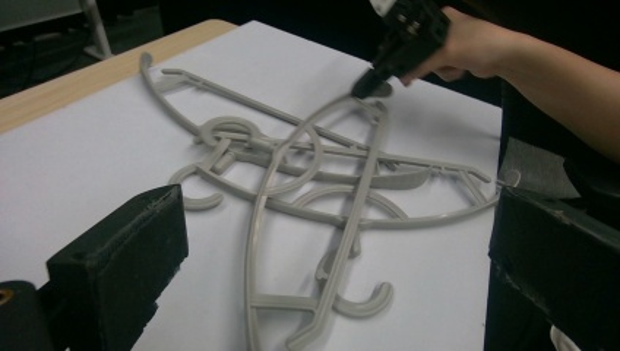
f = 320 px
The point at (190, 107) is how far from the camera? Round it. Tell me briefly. The point at (190, 107) sits about 42 centimetres away.
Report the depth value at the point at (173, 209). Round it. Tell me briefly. I'd say 8 centimetres.
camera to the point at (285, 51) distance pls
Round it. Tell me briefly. Roughly 56 centimetres.
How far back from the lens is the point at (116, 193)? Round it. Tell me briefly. Around 30 centimetres.
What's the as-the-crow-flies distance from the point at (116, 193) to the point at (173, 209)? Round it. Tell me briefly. The distance is about 27 centimetres.
